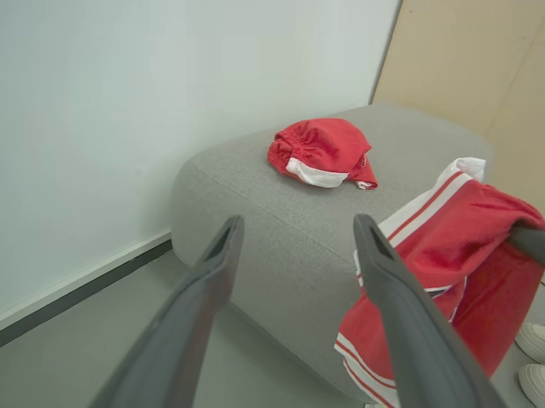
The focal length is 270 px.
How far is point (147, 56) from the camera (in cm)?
50.5
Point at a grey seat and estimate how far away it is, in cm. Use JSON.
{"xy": [296, 293], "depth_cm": 43.8}
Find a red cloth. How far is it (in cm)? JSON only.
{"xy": [319, 148], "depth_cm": 48.6}
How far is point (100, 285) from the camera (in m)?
0.62
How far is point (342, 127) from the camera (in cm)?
51.3
